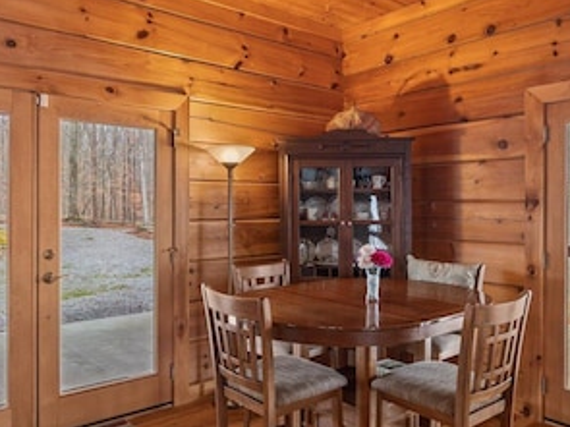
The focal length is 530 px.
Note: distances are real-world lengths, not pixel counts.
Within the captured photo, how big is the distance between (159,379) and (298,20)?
9.48ft

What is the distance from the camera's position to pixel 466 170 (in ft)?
12.2

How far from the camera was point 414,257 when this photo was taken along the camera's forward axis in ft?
12.0

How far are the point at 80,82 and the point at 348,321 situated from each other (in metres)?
2.13

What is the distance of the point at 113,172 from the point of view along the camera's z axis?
3.29 metres

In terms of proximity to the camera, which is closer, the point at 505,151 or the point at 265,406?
the point at 265,406

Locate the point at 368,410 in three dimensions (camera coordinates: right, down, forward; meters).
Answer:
(0.36, 0.87, 2.33)

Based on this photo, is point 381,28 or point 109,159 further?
point 381,28

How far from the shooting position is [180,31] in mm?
3565

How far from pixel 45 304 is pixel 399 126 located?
110 inches

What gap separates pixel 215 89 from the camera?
375 centimetres

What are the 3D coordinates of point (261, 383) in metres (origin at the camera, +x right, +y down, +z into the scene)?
(-0.09, 0.68, 2.10)

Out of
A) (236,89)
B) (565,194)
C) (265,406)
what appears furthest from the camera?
(236,89)

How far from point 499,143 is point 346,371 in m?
1.80

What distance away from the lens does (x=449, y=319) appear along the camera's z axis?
2.26m

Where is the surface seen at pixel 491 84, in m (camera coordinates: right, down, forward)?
(1.36, -0.85, 3.56)

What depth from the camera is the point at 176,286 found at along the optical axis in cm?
353

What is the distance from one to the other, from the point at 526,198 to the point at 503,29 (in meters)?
1.11

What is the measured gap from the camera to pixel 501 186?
11.5ft

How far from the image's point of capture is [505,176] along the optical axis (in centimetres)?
349

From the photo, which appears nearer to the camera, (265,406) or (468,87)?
(265,406)

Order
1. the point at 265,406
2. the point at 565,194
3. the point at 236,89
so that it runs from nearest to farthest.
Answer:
the point at 265,406
the point at 565,194
the point at 236,89

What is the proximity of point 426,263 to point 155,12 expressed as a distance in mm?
2395
